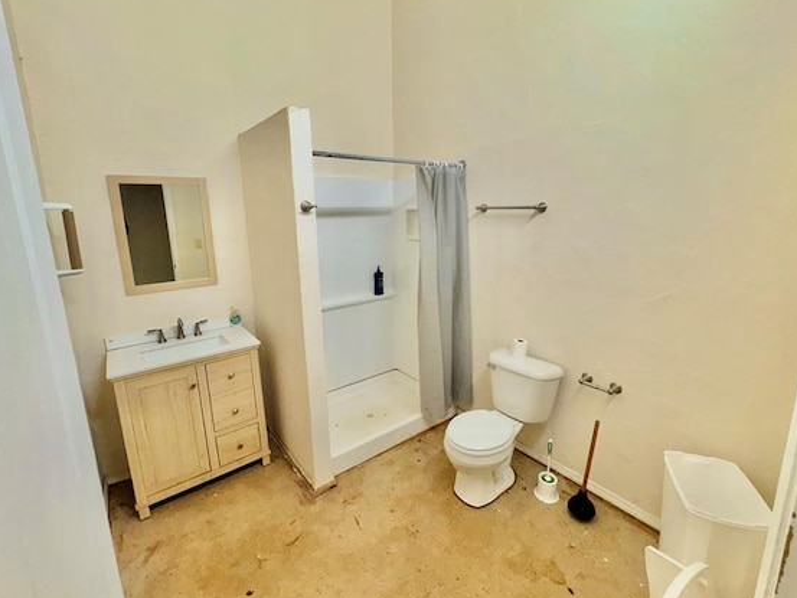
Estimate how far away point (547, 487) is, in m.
1.932
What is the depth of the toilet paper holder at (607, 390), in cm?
184.9
